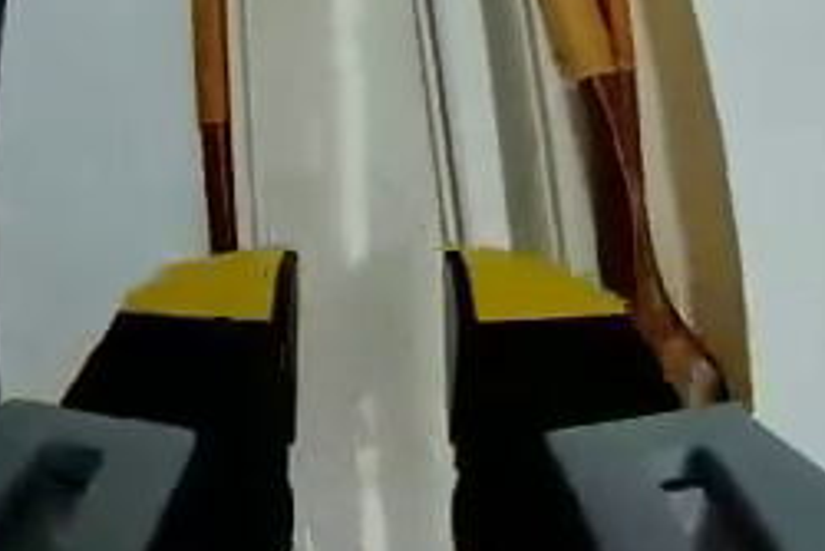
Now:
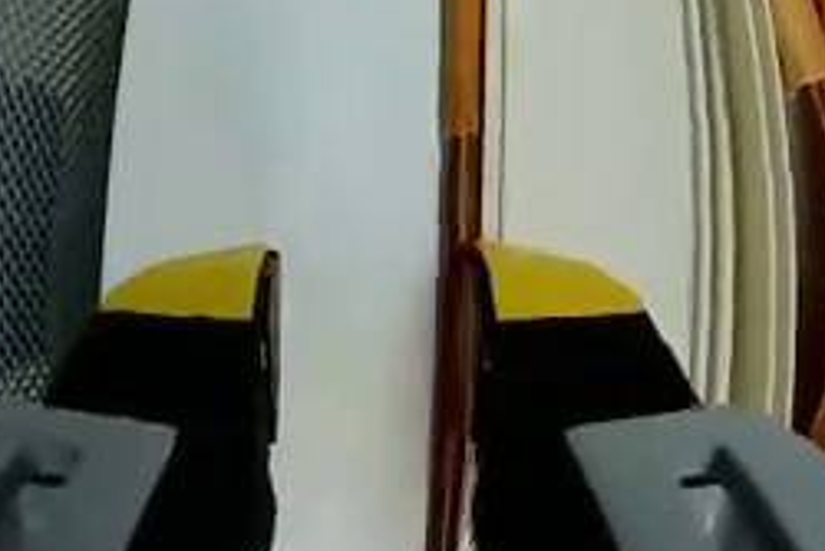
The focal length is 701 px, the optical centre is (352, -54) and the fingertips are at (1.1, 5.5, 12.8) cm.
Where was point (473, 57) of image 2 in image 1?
[219, 63]
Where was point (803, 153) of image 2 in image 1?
[584, 136]
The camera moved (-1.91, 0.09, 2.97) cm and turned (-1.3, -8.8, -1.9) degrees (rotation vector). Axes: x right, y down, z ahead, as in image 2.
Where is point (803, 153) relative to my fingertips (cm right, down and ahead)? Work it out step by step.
In image 1: (584, 136)
Lens distortion: too large to triangulate
Depth ~ 13.4 cm
Right of the camera ~ 10.6 cm
Down from the camera ~ 4.9 cm
Offset = (right, down, depth) - fingertips = (10.6, 4.9, 13.4) - (1.1, 5.5, 12.8) = (9.5, -0.6, 0.6) cm
If I closed now, would that point be between the fingertips? no
